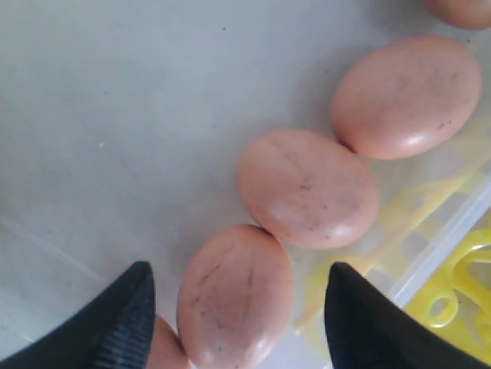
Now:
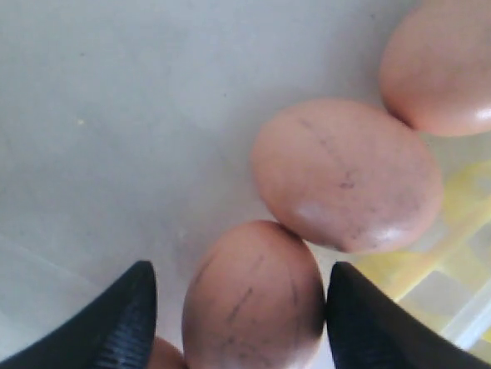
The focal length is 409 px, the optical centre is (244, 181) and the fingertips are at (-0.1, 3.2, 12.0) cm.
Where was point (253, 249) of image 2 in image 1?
[237, 247]
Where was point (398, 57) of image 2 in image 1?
[342, 99]
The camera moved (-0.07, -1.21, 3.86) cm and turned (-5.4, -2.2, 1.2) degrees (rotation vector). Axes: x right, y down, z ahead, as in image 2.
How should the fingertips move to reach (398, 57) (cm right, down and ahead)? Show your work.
In image 1: (342, 99)
Lens distortion: small
Corrected for the turn = (342, 99) rotated by (5.4, 2.2, -1.2) degrees = (359, 55)
Parallax in x = 359 − 398 = -39 px
Pixels from centre = 359 − 244 = 115 px
Depth = (focal length × move right − pixels from centre × move ahead) ÷ parallax = (409 × (-0.07) − 115 × 3.86) ÷ (-39) = (-28.63 − 443.9) ÷ (-39) = -472.53 ÷ (-39) = 12.1 cm
Right of the camera = (x − centre x) × depth ÷ focal length = (398 − 244) × 12.1 ÷ 409 = 4.6 cm
Down from the camera = (y − centre y) × depth ÷ focal length = (57 − 181) × 12.1 ÷ 409 = -3.7 cm
Offset = (right, down, depth) − fingertips = (4.6, -3.7, 12.1) − (-0.1, 3.2, 12.0) = (4.7, -6.9, 0.1) cm
Would closing now pinch that exact spot? no
